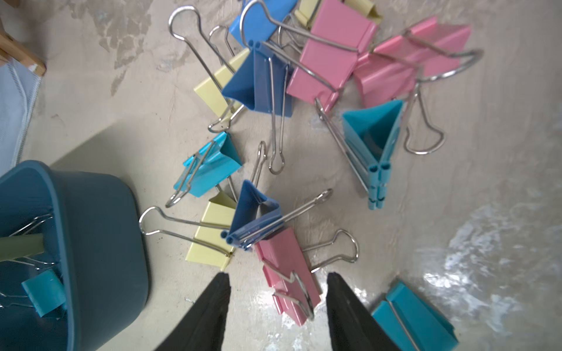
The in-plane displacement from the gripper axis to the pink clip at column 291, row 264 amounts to 0.3 inches to the right and 0.8 inches down.
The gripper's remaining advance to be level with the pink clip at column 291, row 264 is 1.2 inches.
